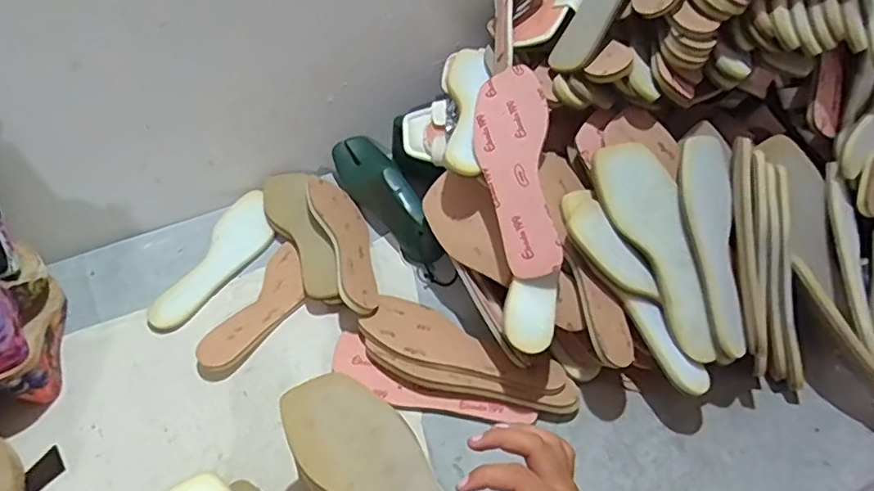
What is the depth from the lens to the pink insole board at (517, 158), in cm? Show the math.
Opposite edges: (505, 69), (526, 279)
True size parallel to the image plane ≈ 23.0 cm
Size in the image = sqrt((526 - 505)^2 + (279 - 69)^2) = 211 px
Focal length ≈ 580 px
Distance from the camera = focal length * true size / size in the image = 580 * 23.0 / 211 = 63.2 cm
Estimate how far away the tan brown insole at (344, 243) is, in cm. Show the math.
Opposite edges: (319, 177), (368, 315)
True size parallel to the image plane ≈ 19.2 cm
Size in the image = sqrt((368 - 319)^2 + (315 - 177)^2) = 146 px
Distance from the camera = focal length * true size / size in the image = 580 * 19.2 / 146 = 76.3 cm
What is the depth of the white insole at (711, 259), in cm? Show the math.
Opposite edges: (704, 133), (725, 357)
True size parallel to the image plane ≈ 24.3 cm
Size in the image = sqrt((725 - 704)^2 + (357 - 133)^2) = 225 px
Distance from the camera = focal length * true size / size in the image = 580 * 24.3 / 225 = 62.6 cm
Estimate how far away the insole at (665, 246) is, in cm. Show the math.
Opposite edges: (600, 148), (716, 358)
True size parallel to the image plane ≈ 25.9 cm
Size in the image = sqrt((716 - 600)^2 + (358 - 148)^2) = 240 px
Distance from the camera = focal length * true size / size in the image = 580 * 25.9 / 240 = 62.6 cm
